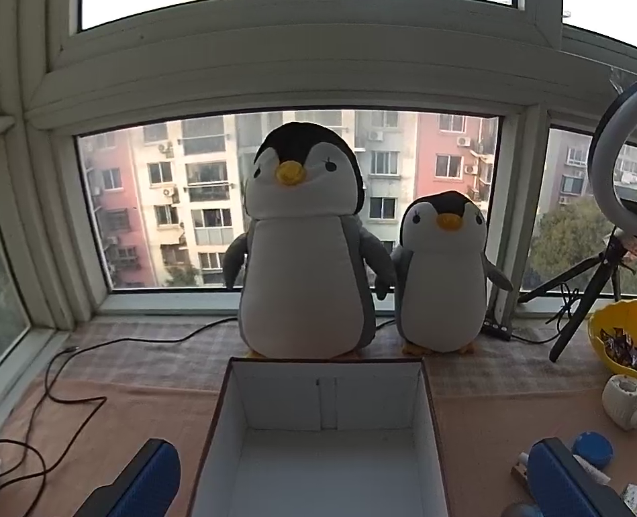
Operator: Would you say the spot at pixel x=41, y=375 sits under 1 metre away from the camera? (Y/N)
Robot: Y
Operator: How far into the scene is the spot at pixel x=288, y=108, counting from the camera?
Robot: 0.528 metres
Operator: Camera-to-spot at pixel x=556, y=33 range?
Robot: 0.405 metres
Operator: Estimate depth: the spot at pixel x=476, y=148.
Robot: 0.546 metres
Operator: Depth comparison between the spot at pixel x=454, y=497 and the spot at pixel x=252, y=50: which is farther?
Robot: The spot at pixel x=252, y=50
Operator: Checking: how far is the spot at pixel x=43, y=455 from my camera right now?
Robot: 0.381 metres
